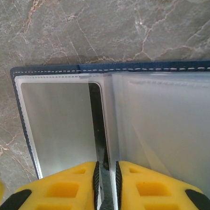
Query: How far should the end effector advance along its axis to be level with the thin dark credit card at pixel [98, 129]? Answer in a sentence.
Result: The along-axis distance from the fingertips to the thin dark credit card at pixel [98, 129] works out to 0.9 centimetres.
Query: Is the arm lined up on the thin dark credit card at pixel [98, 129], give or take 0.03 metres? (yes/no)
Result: yes
